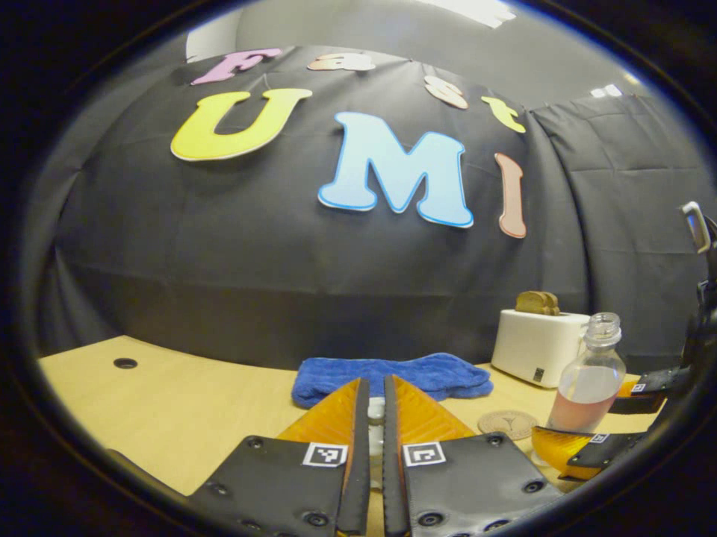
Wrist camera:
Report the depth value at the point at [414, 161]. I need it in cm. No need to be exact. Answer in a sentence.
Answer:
It's about 54cm away.
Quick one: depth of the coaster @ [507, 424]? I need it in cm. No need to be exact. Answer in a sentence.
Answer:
It's roughly 22cm from the lens.
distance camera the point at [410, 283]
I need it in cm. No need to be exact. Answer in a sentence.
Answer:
The camera is 51cm from the point at [410, 283].
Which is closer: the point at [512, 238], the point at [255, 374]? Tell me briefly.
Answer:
Closer: the point at [255, 374]
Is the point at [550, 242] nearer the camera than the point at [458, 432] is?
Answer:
no
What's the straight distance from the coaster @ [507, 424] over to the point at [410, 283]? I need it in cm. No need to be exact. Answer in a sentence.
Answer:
It comes to 37cm.
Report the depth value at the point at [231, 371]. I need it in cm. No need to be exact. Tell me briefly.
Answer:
39cm or so.
